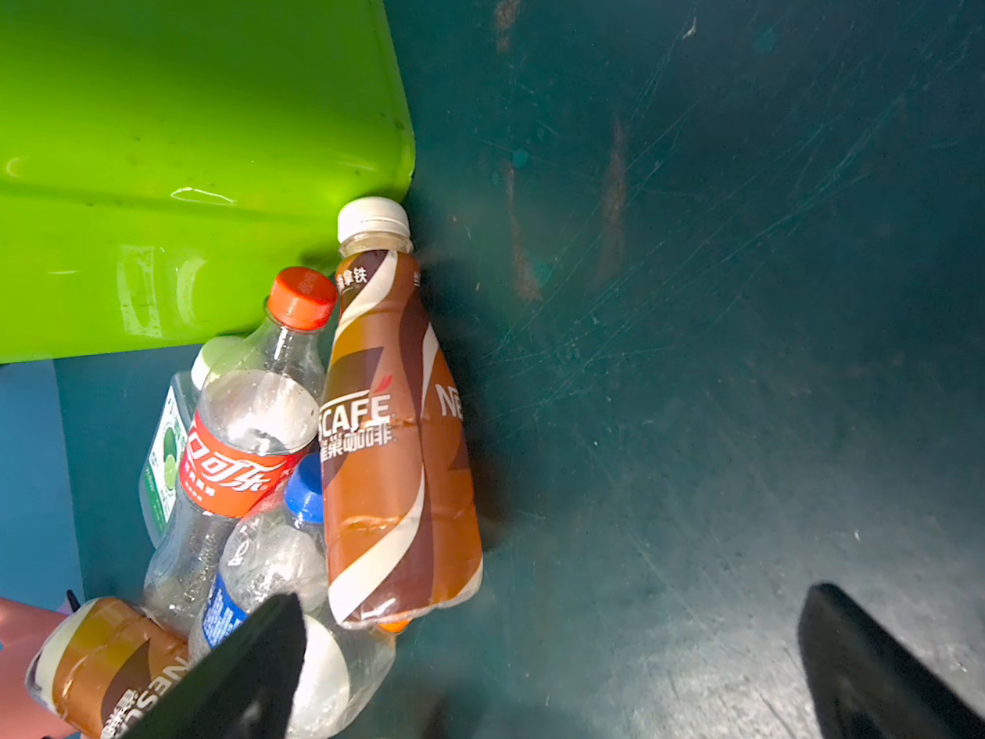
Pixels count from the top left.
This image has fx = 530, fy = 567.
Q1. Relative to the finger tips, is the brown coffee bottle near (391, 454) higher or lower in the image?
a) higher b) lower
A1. a

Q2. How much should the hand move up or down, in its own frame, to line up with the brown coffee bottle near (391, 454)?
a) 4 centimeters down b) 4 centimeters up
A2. a

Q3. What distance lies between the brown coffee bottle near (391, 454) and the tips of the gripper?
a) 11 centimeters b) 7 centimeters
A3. a

